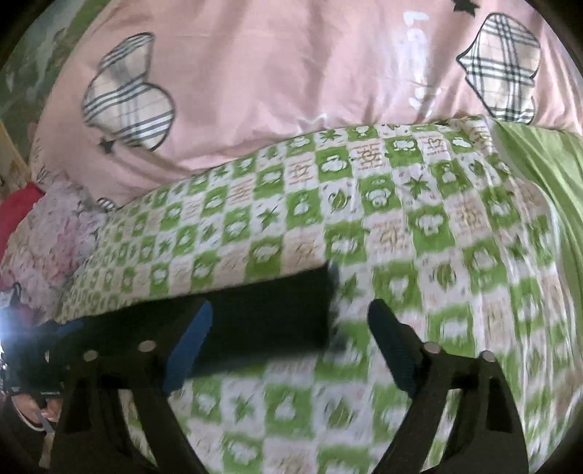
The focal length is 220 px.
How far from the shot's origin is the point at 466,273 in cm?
13.0

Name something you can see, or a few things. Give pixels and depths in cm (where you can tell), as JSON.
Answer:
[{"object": "pants", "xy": [276, 321], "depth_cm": 17.6}, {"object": "pink duvet", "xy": [291, 73], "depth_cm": 21.4}, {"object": "floral cloth", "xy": [47, 233]}, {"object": "plain green fabric", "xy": [547, 164]}]

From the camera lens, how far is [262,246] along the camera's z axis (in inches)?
9.16

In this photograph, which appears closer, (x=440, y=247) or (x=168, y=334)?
(x=168, y=334)

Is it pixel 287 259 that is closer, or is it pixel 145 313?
pixel 287 259

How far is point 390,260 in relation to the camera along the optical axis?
167 mm

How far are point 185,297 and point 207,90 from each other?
0.835 feet

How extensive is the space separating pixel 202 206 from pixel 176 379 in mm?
266

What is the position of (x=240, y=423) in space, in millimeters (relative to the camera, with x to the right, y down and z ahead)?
(-40, 151, 135)

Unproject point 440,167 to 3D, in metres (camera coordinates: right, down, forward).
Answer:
(0.152, -0.073, 0.179)

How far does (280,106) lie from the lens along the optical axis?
246 mm

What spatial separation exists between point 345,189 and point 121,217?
1.546ft

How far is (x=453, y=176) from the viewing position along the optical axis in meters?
0.17

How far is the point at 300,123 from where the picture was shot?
26.3 cm

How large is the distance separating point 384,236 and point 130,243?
1.331 feet

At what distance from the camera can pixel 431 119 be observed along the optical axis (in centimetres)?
20.6

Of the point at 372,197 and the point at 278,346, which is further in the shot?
the point at 372,197

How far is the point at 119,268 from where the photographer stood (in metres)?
0.33
